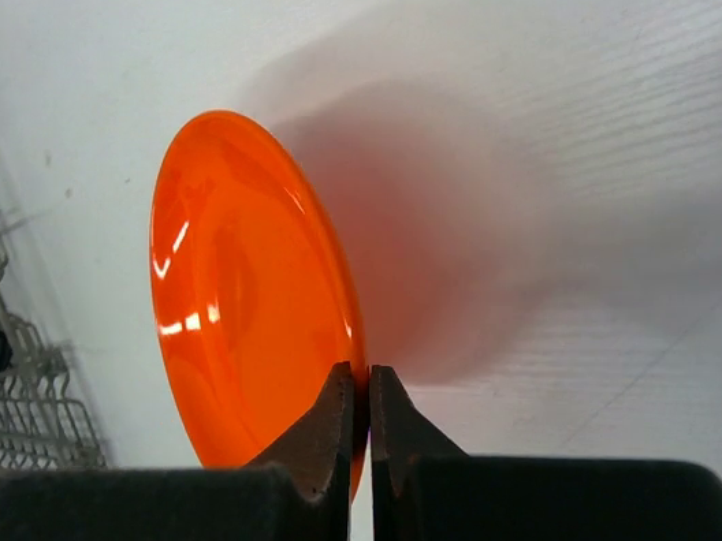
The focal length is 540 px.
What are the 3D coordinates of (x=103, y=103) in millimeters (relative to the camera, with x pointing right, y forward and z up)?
(-141, 297, 91)

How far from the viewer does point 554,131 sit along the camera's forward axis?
16.5 centimetres

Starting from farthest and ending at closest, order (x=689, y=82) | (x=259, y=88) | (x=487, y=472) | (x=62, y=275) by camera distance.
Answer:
(x=62, y=275) > (x=259, y=88) > (x=689, y=82) > (x=487, y=472)

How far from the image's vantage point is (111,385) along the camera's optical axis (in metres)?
0.381

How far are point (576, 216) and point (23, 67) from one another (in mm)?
340

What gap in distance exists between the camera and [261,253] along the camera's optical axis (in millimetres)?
203

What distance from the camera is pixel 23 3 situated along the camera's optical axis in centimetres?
31.7

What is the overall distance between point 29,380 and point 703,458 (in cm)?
49.2

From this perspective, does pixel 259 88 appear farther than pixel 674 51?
Yes

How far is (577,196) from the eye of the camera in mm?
165

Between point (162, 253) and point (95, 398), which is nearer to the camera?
point (162, 253)

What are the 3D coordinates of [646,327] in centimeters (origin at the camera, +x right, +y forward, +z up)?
(8.7, 16.2, -1.7)

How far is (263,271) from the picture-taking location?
0.205 m

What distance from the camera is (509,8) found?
0.164 metres

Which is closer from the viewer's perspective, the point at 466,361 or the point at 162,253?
the point at 466,361

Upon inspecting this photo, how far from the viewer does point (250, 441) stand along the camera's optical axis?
223mm

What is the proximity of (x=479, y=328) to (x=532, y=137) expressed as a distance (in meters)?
0.069

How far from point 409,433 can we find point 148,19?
0.809 feet

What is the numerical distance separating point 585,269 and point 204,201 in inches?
5.66

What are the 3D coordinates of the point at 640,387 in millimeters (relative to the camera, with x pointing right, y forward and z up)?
(89, 168, -37)

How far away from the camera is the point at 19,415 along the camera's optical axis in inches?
19.64

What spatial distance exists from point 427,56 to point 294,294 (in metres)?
0.093

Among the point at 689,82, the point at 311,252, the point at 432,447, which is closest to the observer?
the point at 432,447
